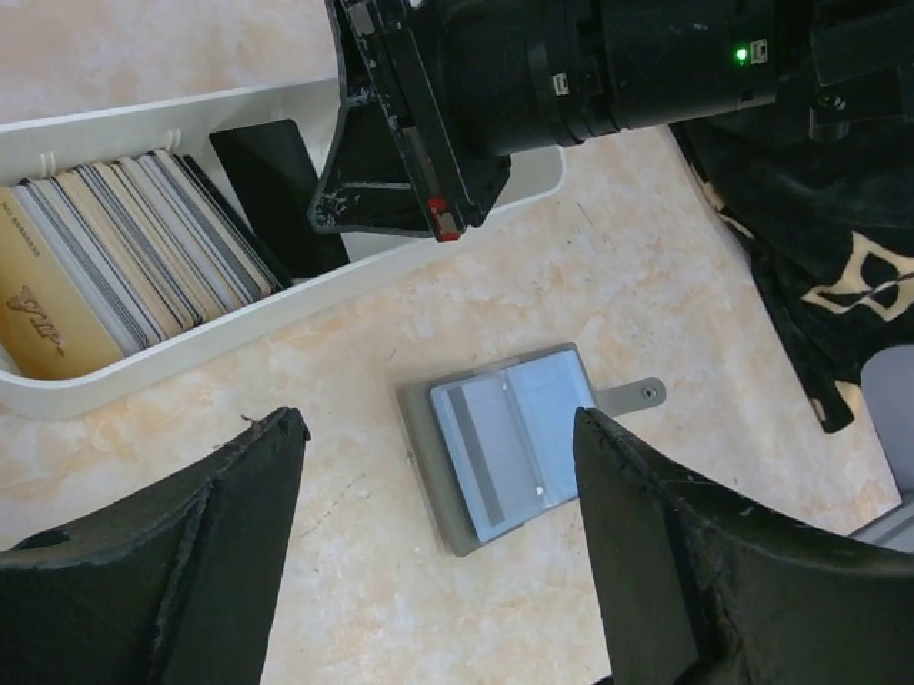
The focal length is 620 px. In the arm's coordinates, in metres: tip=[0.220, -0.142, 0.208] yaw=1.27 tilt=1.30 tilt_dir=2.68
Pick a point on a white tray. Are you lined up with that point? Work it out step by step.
White tray: at (52, 390)
Going straight down, the gripper lands at: (241, 510)
Error right in the image ≈ -0.089 m
Error up in the image ≈ 0.029 m
Image right, in the arm's axes = (cos(yaw), sin(yaw)) = (cos(1.27), sin(1.27)) = (0.296, 0.955)
Image up, in the arm's axes = (-sin(yaw), cos(yaw)) = (-0.955, 0.296)
Move = error right × image right + error up × image up = -0.089 × (0.296, 0.955) + 0.029 × (-0.955, 0.296) = (-0.054, -0.076) m
Target = tip + move = (0.220, -0.142) + (-0.054, -0.076) = (0.166, -0.218) m
Length of the move = √((-0.054)² + (-0.076)²) = 0.093 m
Lined up (within 0.02 m)? 0.093 ≥ 0.02, so no
